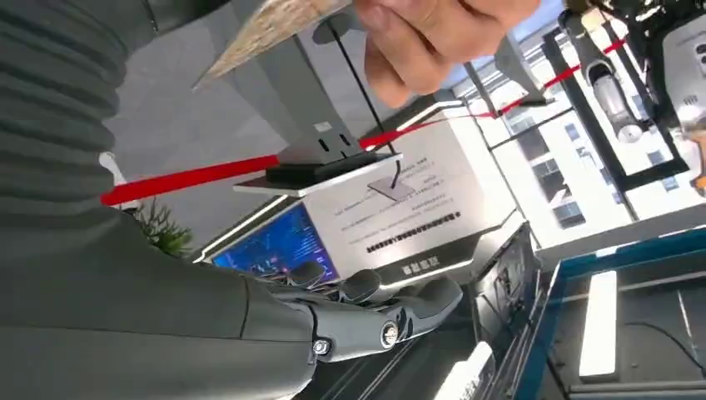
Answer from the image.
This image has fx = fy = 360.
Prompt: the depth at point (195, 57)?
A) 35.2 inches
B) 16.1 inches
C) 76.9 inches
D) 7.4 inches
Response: C)

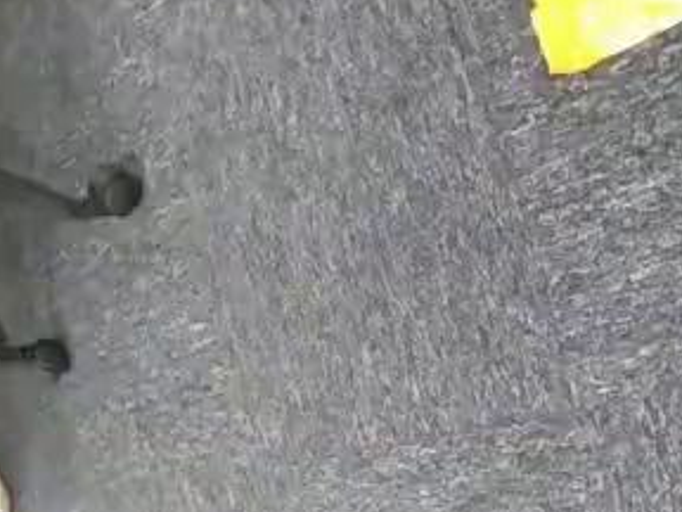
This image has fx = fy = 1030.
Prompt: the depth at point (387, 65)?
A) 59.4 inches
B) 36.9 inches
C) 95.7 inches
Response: B)

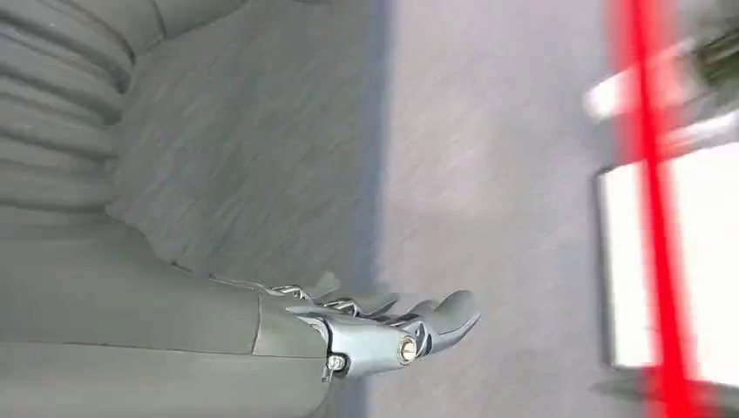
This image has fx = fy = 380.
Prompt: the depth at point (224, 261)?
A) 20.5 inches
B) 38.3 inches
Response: B)

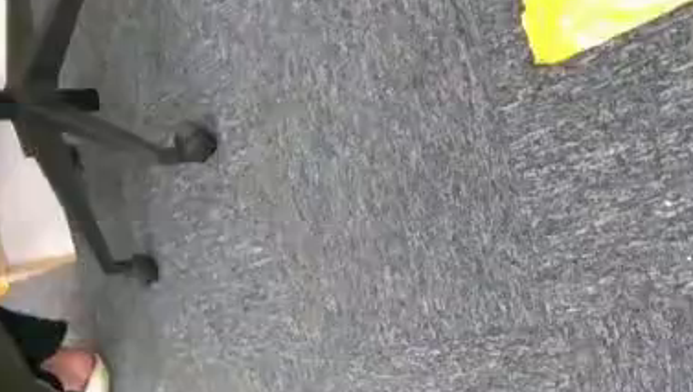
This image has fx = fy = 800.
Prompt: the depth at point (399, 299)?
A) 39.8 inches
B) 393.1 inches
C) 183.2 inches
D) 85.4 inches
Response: A)

